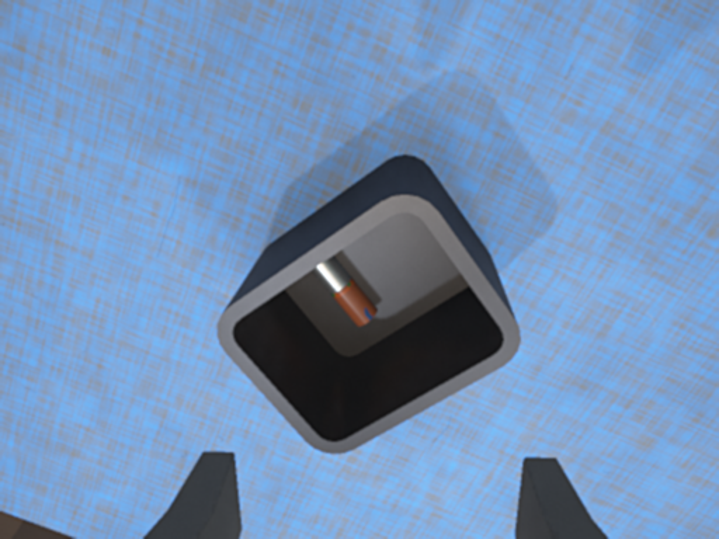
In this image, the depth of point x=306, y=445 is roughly 36.3 cm.
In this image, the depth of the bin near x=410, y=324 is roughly 31.9 cm.
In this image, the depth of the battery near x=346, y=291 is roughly 30.3 cm.
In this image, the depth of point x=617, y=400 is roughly 33.5 cm.
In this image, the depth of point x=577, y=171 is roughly 28.8 cm.
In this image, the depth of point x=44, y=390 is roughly 36.1 cm.
